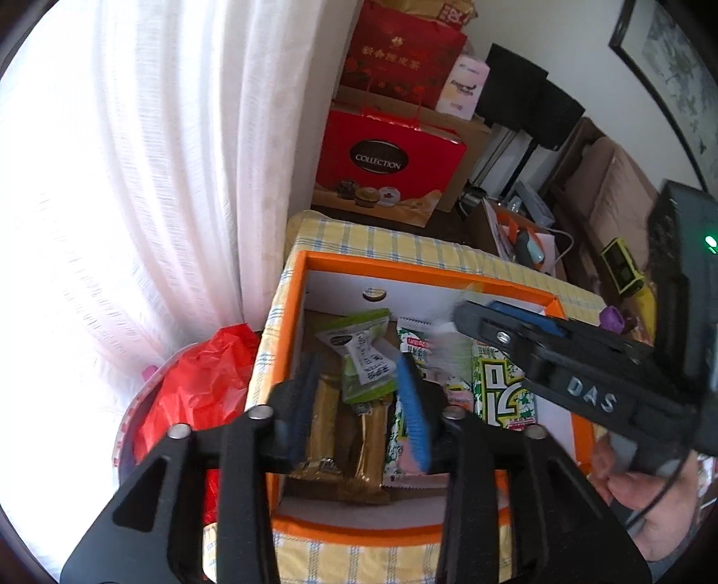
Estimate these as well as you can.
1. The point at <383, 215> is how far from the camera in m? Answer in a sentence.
The range from the camera to the point at <383, 215> is 0.63 meters.
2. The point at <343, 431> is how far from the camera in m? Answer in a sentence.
The range from the camera to the point at <343, 431> is 0.18 meters.
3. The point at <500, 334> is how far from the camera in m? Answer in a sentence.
The range from the camera to the point at <500, 334> is 0.13 meters.
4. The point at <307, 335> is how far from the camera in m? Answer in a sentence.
The range from the camera to the point at <307, 335> is 0.23 meters.
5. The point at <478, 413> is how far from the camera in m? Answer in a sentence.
The range from the camera to the point at <478, 413> is 0.20 meters.
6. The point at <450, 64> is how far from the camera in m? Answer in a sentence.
The range from the camera to the point at <450, 64> is 0.42 meters.
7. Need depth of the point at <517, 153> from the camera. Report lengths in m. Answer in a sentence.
From the viewpoint of this photo, the point at <517, 153> is 0.86 meters away.
